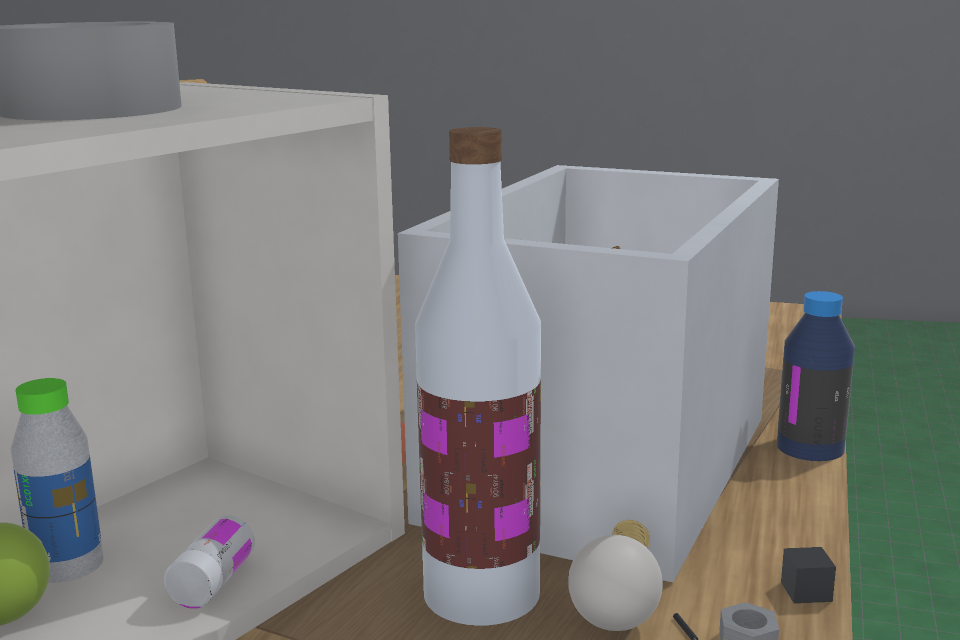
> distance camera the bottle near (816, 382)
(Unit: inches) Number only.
34.1
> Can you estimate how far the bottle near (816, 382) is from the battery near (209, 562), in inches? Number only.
19.6
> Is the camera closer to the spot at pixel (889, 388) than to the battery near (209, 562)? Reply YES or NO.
NO
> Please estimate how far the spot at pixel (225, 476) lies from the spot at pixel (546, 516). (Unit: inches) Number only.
10.5
